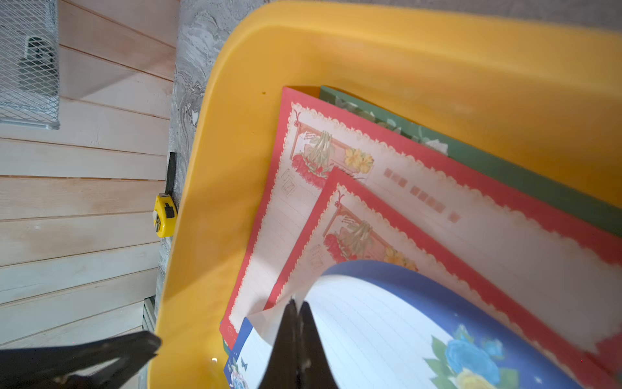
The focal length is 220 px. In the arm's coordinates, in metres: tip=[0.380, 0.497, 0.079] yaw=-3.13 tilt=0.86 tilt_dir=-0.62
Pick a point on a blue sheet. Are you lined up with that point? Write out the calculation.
Blue sheet: at (370, 329)
Spot straight below the gripper: (359, 280)
Gap right in the picture ≈ 0.009 m
Gap up in the picture ≈ -0.022 m
Picture right, in the arm's axes = (cos(yaw), sin(yaw)) = (cos(-3.13), sin(-3.13)) = (-1.000, -0.012)
Picture up, in the arm's axes = (-sin(yaw), cos(yaw)) = (0.012, -1.000)
Move = gap right * picture right + gap up * picture up = 0.009 * (-1.000, -0.012) + (-0.022) * (0.012, -1.000) = (-0.009, 0.022) m
Goal = tip + move = (0.380, 0.497) + (-0.009, 0.022) = (0.371, 0.519) m
Distance to move = sqrt((-0.009)^2 + 0.022^2) = 0.024 m
Lined up (within 0.02 m)? 0.024 >= 0.02, so no
